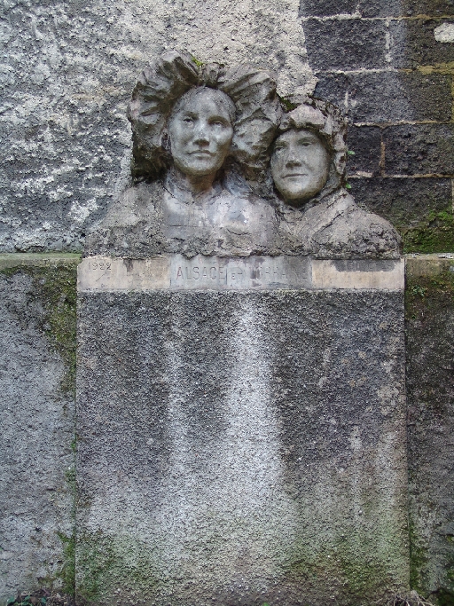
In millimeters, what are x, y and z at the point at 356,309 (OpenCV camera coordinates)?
(502, 24, 2625)

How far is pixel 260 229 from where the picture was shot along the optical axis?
2658mm

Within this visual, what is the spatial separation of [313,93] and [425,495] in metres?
1.99

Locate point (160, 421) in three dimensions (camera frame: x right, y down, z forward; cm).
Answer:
(-25, 45, 258)

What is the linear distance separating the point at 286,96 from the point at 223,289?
2.78 ft

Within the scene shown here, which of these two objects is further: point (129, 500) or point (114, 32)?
point (114, 32)

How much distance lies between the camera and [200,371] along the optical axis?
2.58m

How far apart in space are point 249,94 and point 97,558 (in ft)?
6.18

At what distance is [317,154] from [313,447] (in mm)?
1144

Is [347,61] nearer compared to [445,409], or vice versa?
[445,409]

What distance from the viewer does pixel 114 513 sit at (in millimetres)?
2588

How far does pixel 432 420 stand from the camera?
9.21ft

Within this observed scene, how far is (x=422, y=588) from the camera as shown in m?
2.76

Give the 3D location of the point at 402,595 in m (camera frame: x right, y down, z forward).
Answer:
(0.68, 1.13, 2.62)

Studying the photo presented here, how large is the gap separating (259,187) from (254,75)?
0.43m

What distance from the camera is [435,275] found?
286 cm

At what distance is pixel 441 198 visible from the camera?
3381 mm

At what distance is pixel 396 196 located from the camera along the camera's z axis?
339cm

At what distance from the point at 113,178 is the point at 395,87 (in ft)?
4.84

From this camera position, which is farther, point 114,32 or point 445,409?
point 114,32

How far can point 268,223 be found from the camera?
2676mm
